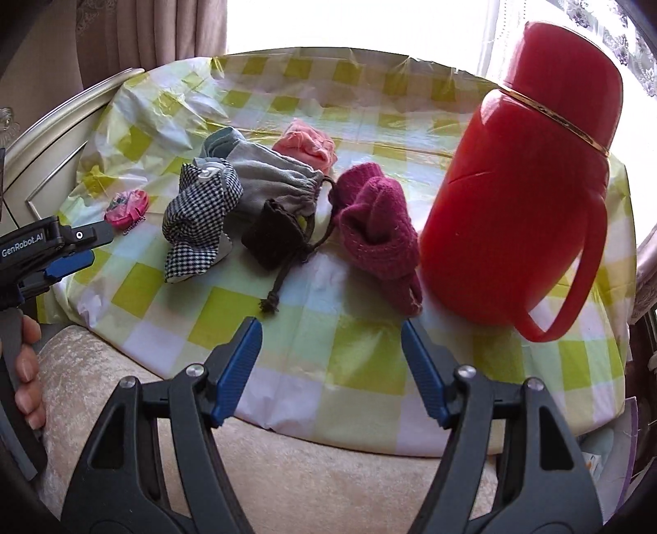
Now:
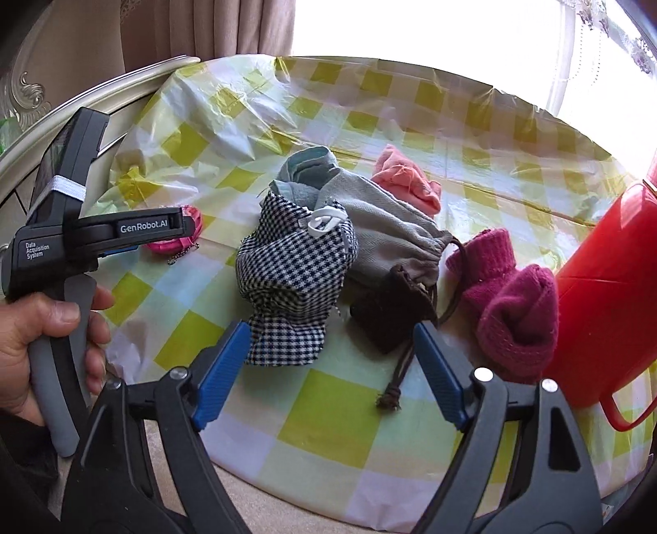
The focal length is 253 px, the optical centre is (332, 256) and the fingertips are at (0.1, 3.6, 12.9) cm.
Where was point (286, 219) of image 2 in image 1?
[191, 178]
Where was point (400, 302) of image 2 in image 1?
[270, 226]
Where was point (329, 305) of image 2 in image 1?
[218, 231]
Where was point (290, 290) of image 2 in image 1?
[187, 221]
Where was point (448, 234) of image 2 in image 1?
[319, 174]
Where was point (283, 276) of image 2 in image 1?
[183, 212]
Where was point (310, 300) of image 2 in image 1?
[200, 225]
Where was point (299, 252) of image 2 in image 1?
[192, 194]
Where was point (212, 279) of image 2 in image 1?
[154, 238]
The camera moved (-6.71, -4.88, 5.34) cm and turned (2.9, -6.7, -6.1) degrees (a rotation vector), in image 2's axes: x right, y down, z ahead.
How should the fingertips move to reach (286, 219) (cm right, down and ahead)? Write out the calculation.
In image 1: (191, 178)
Lens distortion: too large to triangulate
Depth ≈ 16.2 cm
Right of the camera = (x − centre x) × depth / focal length = (286 − 332) × 16.2 / 253 = -2.9 cm
Down from the camera = (y − centre y) × depth / focal length = (219 − 256) × 16.2 / 253 = -2.4 cm
From the fingertips = (right, down, depth) − fingertips = (-2.9, -2.4, 16.2) − (0.1, 3.6, 12.9) = (-3.0, -6.0, 3.3) cm
Between the fingers? no
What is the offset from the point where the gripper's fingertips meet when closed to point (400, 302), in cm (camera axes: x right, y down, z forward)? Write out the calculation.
In image 1: (270, 226)
Lens distortion: small
With the camera's turn undone = (270, 226) rotated by (-2.9, 6.7, 6.1) degrees = (304, 235)
Shift in x = 304 − 400 = -96 px
Pixels from centre = 304 − 332 = -28 px
Depth = (focal length × move right − pixels from centre × move ahead) / shift = (253 × (-6.71) − (-28) × 5.34) / (-96) = (-1697.63 − (-149.52)) / (-96) = -1548.11 / (-96) = 16.1 cm
Right of the camera ≈ 4.5 cm
Down from the camera ≈ 3.1 cm
From the fingertips = (right, down, depth) − fingertips = (4.5, 3.1, 16.1) − (0.1, 3.6, 12.9) = (4.4, -0.5, 3.2) cm
Between the fingers? no
